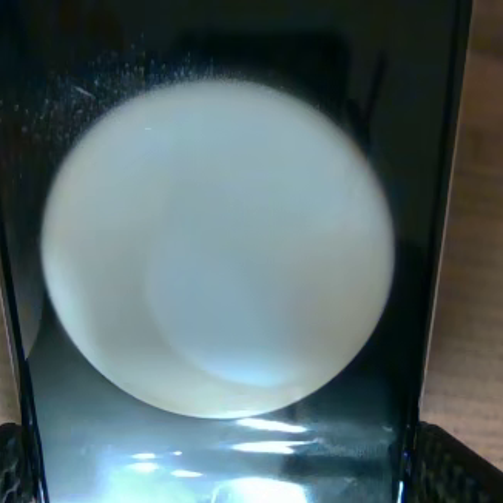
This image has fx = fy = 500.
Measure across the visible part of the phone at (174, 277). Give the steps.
Real size: about 7.7 cm
Endpoints: (0, 277), (435, 277)
Size in pixels = 435 - 0 = 435 px
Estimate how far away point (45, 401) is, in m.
0.095
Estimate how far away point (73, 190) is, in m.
0.081
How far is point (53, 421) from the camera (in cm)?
9.7
